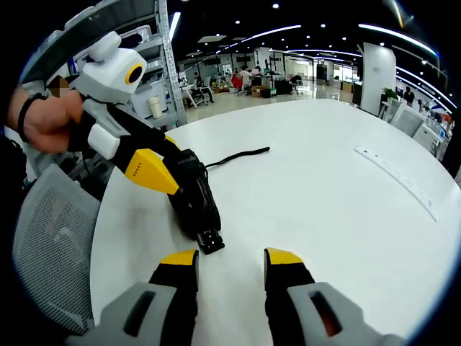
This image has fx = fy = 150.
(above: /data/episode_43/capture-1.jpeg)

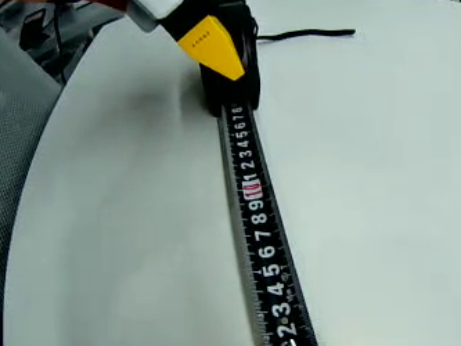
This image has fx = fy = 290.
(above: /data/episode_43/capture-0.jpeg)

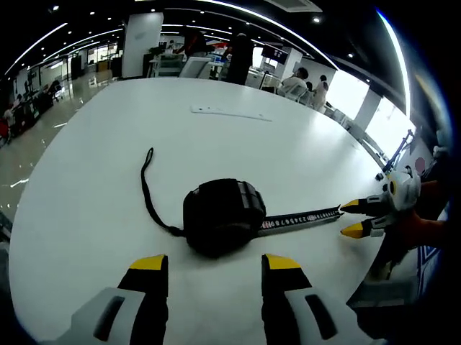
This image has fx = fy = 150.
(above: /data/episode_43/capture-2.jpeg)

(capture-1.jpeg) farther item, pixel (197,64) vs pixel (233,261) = Pixel (197,64)
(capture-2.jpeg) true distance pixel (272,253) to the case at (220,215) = 12 cm
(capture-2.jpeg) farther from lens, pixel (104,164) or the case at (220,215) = Pixel (104,164)
